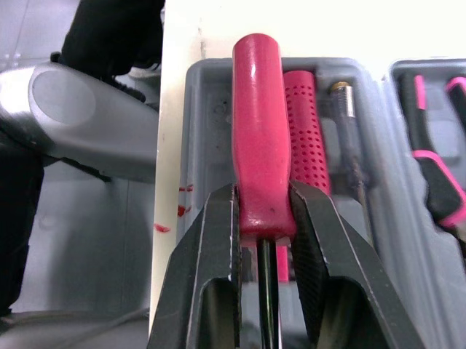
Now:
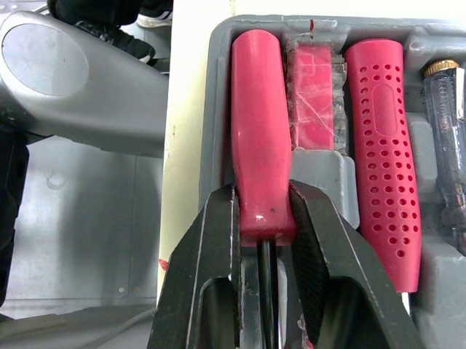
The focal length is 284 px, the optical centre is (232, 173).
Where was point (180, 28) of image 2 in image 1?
[168, 69]
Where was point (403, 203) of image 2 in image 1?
[316, 169]
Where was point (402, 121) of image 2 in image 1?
[314, 119]
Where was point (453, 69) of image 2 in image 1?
[345, 86]
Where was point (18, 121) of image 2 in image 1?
[39, 145]
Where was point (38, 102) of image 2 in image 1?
[56, 129]
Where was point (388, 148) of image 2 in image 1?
[305, 137]
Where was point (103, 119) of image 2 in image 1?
[106, 144]
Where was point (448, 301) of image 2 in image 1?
hidden
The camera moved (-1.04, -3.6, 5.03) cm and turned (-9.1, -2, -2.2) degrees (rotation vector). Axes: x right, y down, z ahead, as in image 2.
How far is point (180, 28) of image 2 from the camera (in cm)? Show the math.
Match in image 1: (168, 69)
Lens distortion: small
With the camera's turn undone = (168, 69) rotated by (9.1, 2, 2.2) degrees = (179, 13)
Parallax in y = 13 - 28 = -15 px
Pixels from centre = 13 - 173 = -160 px
Depth = (focal length · move down - pixels from centre · move ahead) / parallax = (284 · (-3.6) - (-160) · 5.03) / (-15) = (-1022.4 - (-804.8)) / (-15) = -217.6 / (-15) = 14.5 cm
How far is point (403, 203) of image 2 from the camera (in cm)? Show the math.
Match in image 1: (316, 169)
Lens distortion: small
With the camera's turn undone = (316, 169) rotated by (9.1, 2, 2.2) degrees = (329, 127)
Parallax in y = 127 - 203 = -76 px
Pixels from centre = 127 - 173 = -46 px
Depth = (focal length · move down - pixels from centre · move ahead) / parallax = (284 · (-3.6) - (-46) · 5.03) / (-76) = (-1022.4 - (-231.38)) / (-76) = -791.02 / (-76) = 10.4 cm
